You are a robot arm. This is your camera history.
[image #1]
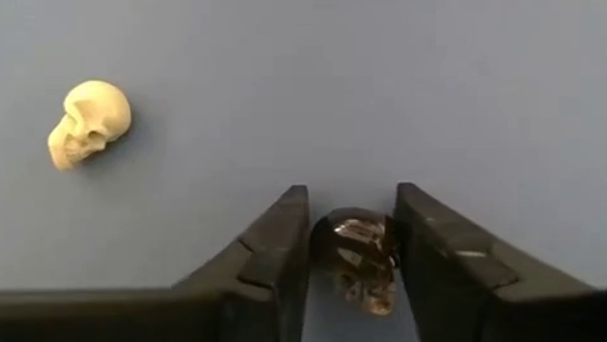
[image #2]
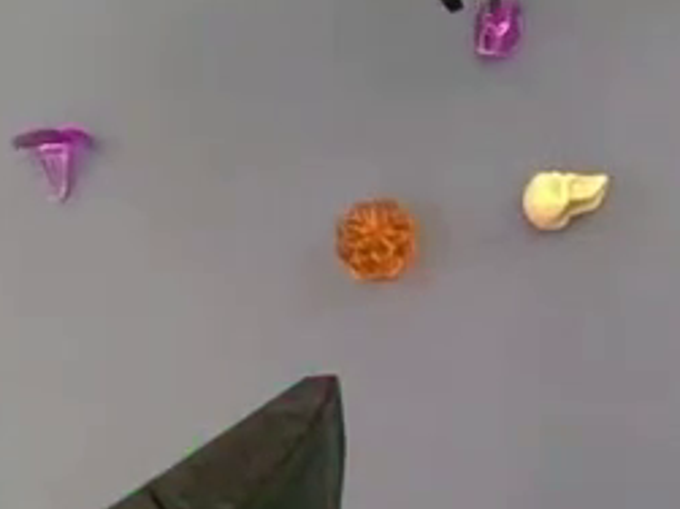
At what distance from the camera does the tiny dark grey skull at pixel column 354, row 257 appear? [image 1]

The tiny dark grey skull at pixel column 354, row 257 sits about 97 mm away.

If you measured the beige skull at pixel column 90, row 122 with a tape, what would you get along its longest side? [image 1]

I'd guess 22 mm.

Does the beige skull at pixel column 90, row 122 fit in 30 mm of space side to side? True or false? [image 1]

true

